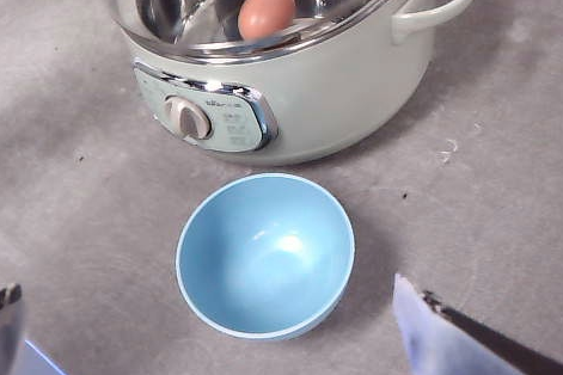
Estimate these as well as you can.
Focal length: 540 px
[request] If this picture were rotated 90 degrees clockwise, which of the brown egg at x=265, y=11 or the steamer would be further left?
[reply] The steamer
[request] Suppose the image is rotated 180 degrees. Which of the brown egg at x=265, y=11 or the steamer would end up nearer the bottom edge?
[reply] The brown egg
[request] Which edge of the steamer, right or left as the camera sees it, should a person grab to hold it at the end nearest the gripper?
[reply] Left
